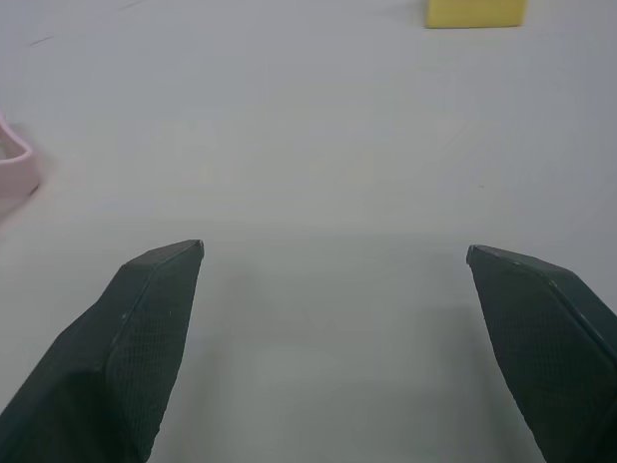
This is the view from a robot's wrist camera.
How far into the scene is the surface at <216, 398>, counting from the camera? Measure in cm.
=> It's 9.8 cm away.
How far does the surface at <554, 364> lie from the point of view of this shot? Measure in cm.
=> Somewhere near 6.6 cm.
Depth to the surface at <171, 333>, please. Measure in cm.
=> It's roughly 7.7 cm from the lens.
